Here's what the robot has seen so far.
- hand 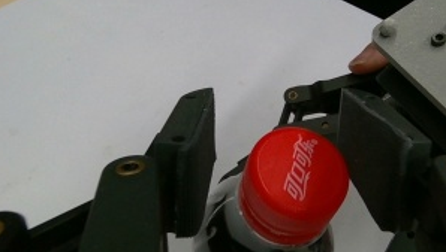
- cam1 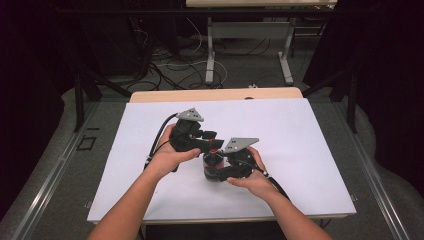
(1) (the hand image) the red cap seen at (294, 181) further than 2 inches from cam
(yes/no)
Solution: Yes
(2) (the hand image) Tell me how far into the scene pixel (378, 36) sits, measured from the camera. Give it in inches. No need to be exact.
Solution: Looks like 4 inches.
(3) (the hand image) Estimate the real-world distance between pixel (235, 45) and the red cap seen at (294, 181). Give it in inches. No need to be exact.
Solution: About 12 inches.
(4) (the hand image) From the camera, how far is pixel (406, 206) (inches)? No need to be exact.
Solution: About 3 inches from the camera.
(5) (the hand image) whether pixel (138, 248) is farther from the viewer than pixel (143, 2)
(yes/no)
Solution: No
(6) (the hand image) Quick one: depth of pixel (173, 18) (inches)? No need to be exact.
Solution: 15 inches or so.
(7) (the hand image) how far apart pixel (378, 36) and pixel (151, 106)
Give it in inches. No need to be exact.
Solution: Approximately 10 inches.
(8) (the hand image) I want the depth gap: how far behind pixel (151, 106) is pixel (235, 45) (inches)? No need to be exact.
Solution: Just about 2 inches.
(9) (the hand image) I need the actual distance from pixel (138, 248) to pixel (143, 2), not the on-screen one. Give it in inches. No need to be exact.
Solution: I'd say 15 inches.
